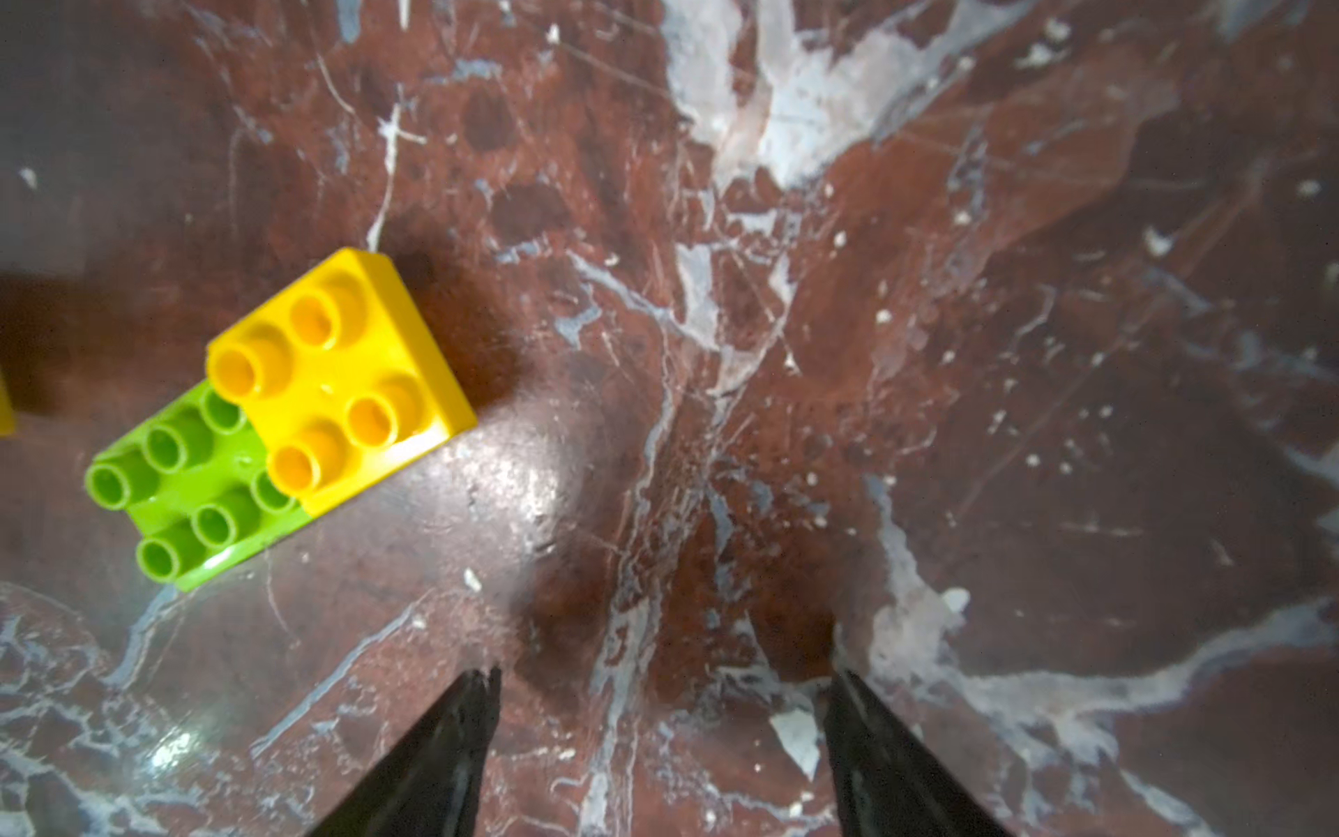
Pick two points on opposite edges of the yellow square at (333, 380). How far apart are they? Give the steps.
Real size: about 3.4 cm
Opposite edges: (253, 427), (426, 327)
Apparent size = sqrt((426 - 253)^2 + (427 - 327)^2) = 200 px
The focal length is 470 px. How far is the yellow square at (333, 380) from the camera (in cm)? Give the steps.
Distance = focal length * real size / apparent size = 470 * 3.4 / 200 = 8.0 cm
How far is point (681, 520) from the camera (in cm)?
9.6
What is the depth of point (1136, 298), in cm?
7.9
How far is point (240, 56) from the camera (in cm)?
8.6
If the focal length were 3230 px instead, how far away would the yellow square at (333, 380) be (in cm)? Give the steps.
Distance = focal length * real size / apparent size = 3230 * 3.4 / 200 = 54.9 cm
